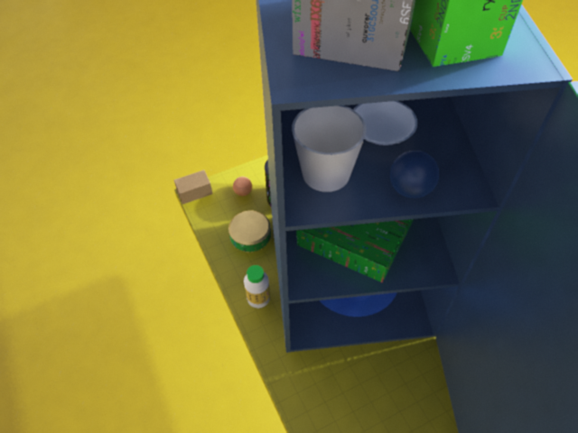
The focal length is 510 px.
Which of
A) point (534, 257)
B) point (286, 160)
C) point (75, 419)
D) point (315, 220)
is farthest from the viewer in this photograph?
point (75, 419)

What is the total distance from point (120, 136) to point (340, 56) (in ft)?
7.510

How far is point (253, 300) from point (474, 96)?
1.704 ft

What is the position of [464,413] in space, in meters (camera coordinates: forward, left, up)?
(0.785, -0.270, -0.303)

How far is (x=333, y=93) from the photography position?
0.457 metres

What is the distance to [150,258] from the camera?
213.3 cm

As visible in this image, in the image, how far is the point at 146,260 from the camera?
2128 mm

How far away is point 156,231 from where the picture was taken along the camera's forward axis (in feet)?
7.268

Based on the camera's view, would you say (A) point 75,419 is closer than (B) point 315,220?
No

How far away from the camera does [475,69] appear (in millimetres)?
473

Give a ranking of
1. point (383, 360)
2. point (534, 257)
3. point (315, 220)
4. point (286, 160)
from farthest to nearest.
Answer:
point (383, 360), point (286, 160), point (315, 220), point (534, 257)

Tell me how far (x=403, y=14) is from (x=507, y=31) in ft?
0.349

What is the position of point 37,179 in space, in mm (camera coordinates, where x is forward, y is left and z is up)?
(2406, 1186, 172)

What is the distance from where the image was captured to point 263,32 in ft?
1.686

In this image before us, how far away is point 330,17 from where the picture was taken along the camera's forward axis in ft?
1.474

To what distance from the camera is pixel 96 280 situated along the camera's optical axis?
2.073 meters

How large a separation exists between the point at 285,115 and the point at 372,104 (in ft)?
0.397

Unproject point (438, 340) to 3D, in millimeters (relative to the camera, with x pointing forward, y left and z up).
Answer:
(900, -263, -219)

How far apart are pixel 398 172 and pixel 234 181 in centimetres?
56.8

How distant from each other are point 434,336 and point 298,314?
9.80 inches

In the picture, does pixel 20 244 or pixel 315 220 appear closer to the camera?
pixel 315 220

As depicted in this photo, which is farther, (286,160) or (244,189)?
(244,189)

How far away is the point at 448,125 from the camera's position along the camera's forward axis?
0.697m
